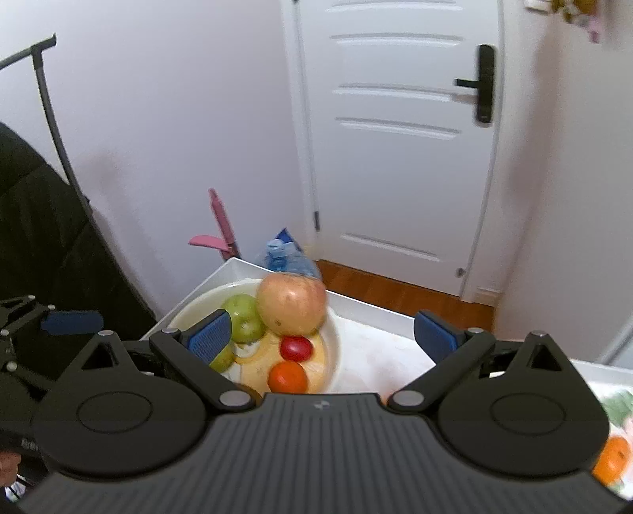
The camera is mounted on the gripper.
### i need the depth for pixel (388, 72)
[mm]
About 918 millimeters from the camera.

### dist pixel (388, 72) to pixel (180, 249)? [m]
Estimated: 0.938 meters.

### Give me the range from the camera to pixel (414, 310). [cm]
Estimated at 130.4 centimeters.

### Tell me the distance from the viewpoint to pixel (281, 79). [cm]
It's 105.8 centimeters away.

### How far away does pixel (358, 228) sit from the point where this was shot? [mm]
The depth is 1392 millimeters.

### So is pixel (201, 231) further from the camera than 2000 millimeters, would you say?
no

